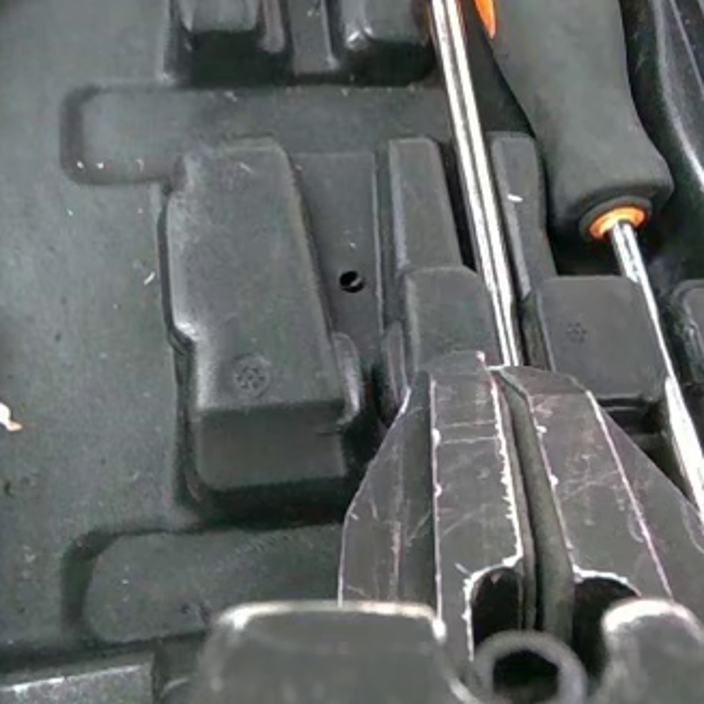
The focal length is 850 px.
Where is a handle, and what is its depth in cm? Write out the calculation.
Position in the image: (554, 11)
Edges: (493, 55), (622, 19)
Span in pixels = sqrt((622 - 493)^2 + (55 - 19)^2) = 134 px
Real span ≈ 2.2 cm
Distance from the camera = focal length * real span / span in pixels = 850 * 2.2 / 134 = 14.0 cm
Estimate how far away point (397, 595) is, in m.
0.06
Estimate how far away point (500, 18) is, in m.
0.14
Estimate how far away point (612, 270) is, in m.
0.13
